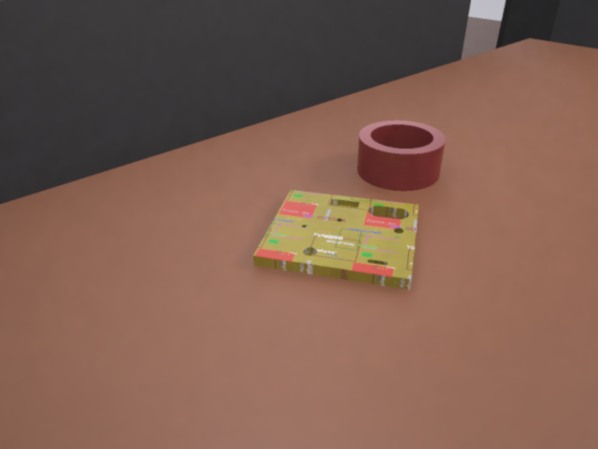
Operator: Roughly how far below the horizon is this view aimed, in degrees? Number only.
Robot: 34
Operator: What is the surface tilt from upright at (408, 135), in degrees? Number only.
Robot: 0
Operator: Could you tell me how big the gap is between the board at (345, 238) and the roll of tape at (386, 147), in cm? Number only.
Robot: 4.6
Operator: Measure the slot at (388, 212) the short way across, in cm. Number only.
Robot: 2.2
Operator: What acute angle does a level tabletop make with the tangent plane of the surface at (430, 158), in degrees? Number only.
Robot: 90
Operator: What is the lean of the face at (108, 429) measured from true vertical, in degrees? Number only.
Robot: 90
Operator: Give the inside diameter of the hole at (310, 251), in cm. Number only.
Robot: 1.3
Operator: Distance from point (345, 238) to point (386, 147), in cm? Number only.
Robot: 14.8
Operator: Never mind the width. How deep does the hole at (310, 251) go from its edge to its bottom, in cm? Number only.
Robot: 0.7
